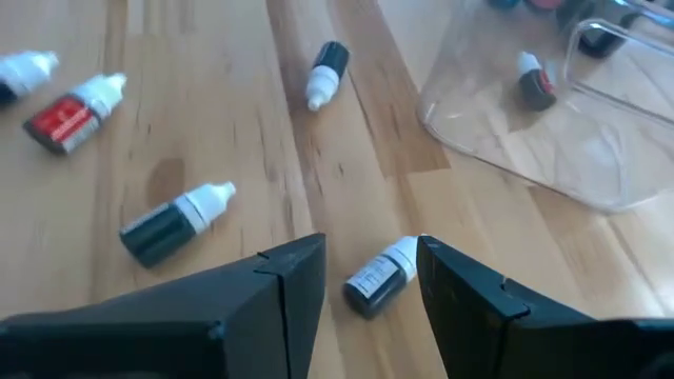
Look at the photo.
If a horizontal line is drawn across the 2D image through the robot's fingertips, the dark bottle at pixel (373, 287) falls below it.
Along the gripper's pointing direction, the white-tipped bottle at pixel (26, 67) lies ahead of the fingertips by 79mm.
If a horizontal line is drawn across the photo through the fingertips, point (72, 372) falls below it.
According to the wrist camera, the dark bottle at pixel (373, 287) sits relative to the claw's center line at 30mm down.
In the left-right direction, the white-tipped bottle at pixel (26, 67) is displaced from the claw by 165mm to the left.
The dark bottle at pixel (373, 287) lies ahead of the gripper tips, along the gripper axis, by 21mm.
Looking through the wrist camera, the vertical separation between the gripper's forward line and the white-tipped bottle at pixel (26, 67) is 54mm up.
